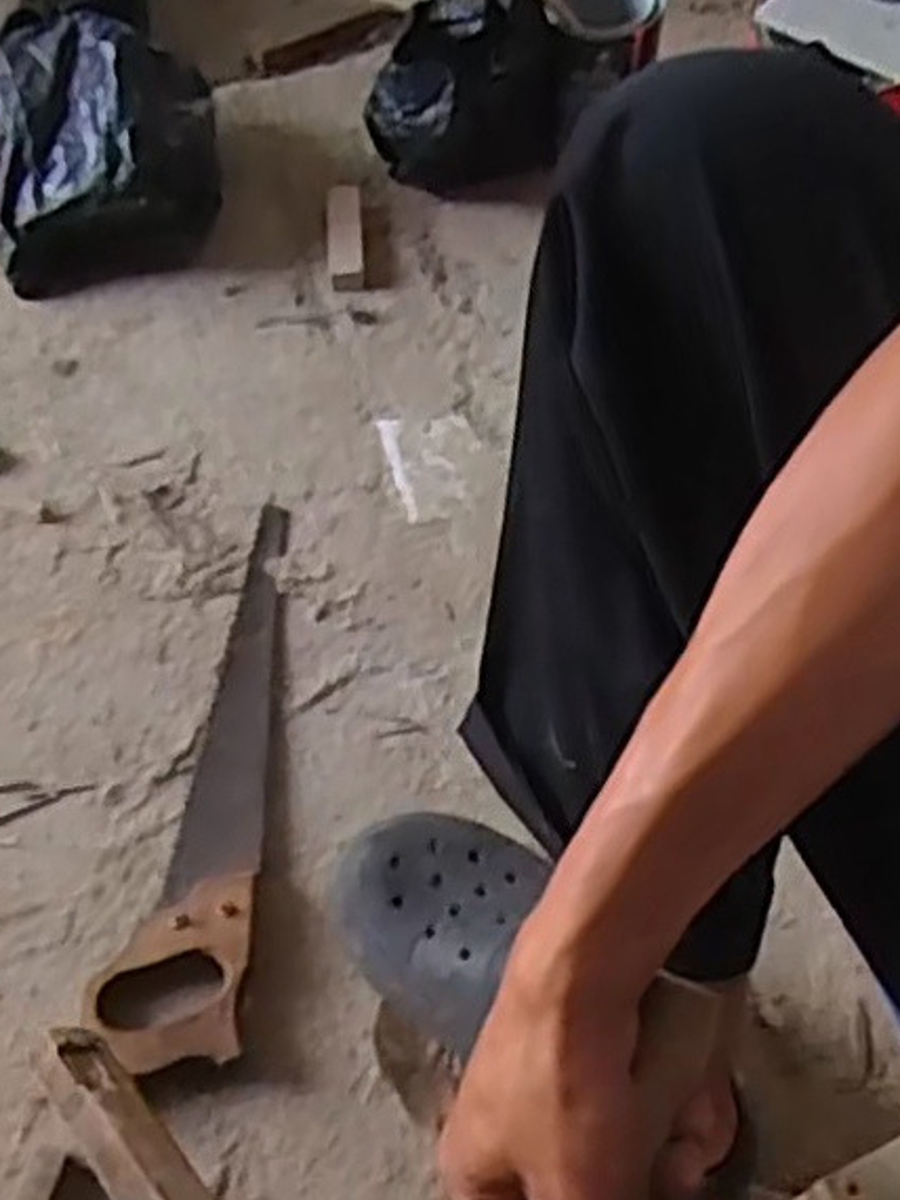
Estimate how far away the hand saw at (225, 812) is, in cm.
84.2
